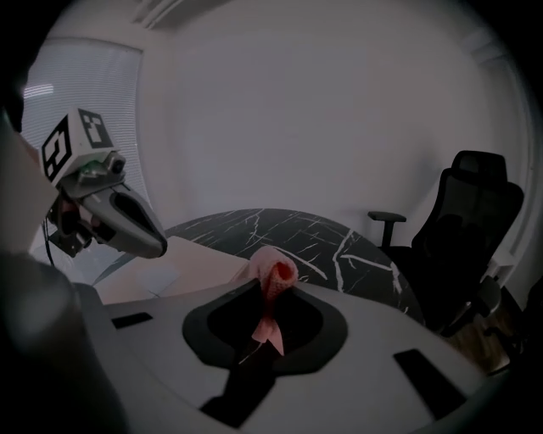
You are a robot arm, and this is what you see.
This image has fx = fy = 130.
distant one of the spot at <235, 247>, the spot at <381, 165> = The spot at <381, 165>.
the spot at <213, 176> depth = 892 mm.
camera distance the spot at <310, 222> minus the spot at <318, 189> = -319 mm.
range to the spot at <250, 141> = 723 mm.
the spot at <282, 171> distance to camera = 742 mm.
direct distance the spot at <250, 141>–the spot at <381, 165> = 781 mm.
